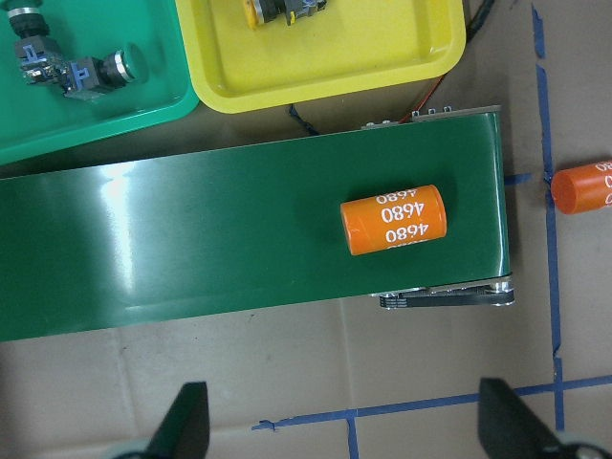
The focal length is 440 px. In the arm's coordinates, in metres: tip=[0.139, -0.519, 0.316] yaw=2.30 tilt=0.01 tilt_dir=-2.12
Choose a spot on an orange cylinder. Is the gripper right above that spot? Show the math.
Orange cylinder: at (404, 217)
Where the gripper would land: (323, 272)
Offset right in the picture ≈ 0.069 m
Offset up in the picture ≈ 0.050 m
Picture right, in the arm's axes = (cos(yaw), sin(yaw)) = (cos(2.30), sin(2.30)) = (-0.666, 0.746)
Picture up, in the arm's axes = (-sin(yaw), cos(yaw)) = (-0.746, -0.666)
Move = offset right * picture right + offset up * picture up = 0.069 * (-0.666, 0.746) + 0.050 * (-0.746, -0.666) = (-0.083, 0.018) m
New position = tip + move = (0.139, -0.519) + (-0.083, 0.018) = (0.056, -0.501) m
Length of the move = sqrt((-0.083)^2 + 0.018^2) = 0.085 m
Lined up (within 0.02 m)? 0.085 >= 0.02, so no
